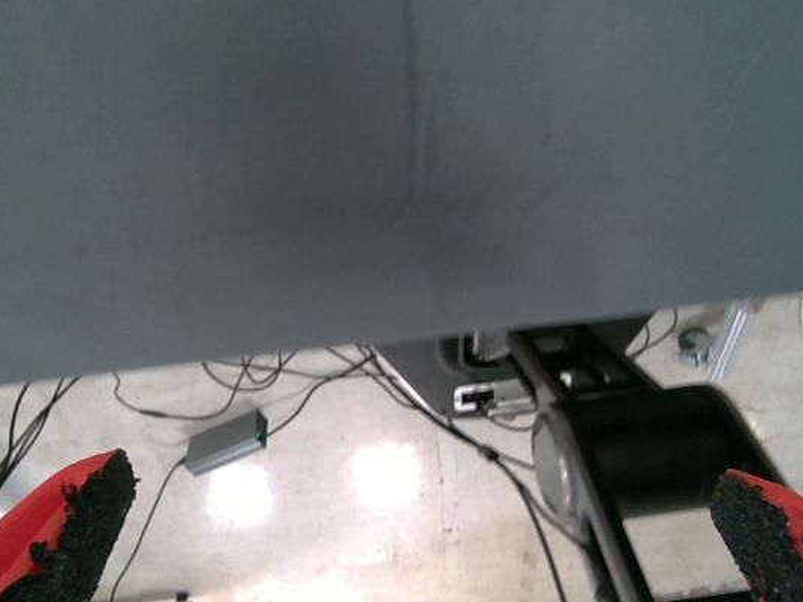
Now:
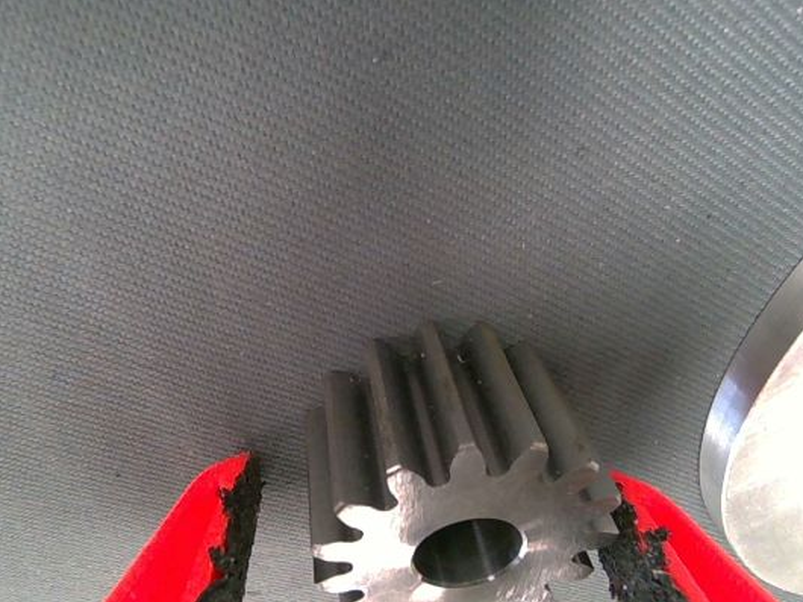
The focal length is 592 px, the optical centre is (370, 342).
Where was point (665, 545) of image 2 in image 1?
on the gripper
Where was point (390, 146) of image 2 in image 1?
out of view
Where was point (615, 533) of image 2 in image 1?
on the gripper
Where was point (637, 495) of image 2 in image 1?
on the gripper
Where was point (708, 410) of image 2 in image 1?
out of view
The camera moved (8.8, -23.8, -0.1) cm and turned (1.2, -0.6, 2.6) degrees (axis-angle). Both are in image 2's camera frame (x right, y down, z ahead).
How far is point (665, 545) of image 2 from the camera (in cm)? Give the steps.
Same point in image 1: it moves with the camera, so can't triangulate
Depth ≈ 7.5 cm
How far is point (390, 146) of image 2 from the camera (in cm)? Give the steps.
Same point in image 1: out of view, so can't triangulate
Depth ≈ 6.8 cm
